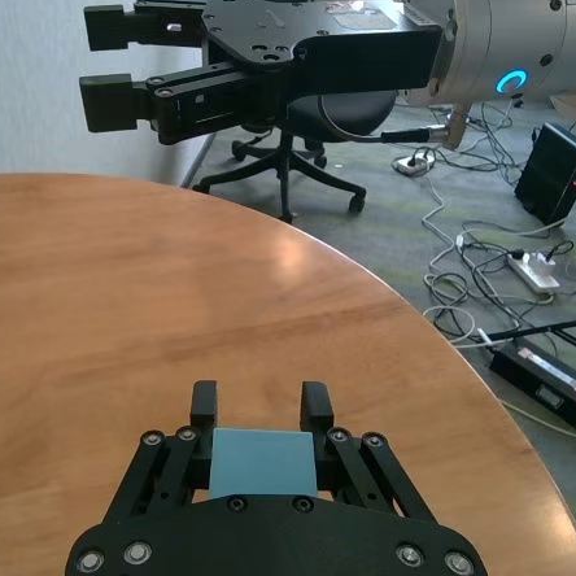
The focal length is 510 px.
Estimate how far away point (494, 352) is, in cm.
130.0
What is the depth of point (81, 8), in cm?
91.6
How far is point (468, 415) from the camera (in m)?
0.274
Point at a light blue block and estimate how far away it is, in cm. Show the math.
Pixel: (254, 462)
Edge pixels: (212, 463), (314, 463)
Size in the image = 314 - 212 = 102 px
Actual size ≈ 2.6 cm
Depth = focal length · actual size / size in the image = 510 · 2.6 / 102 = 13.0 cm
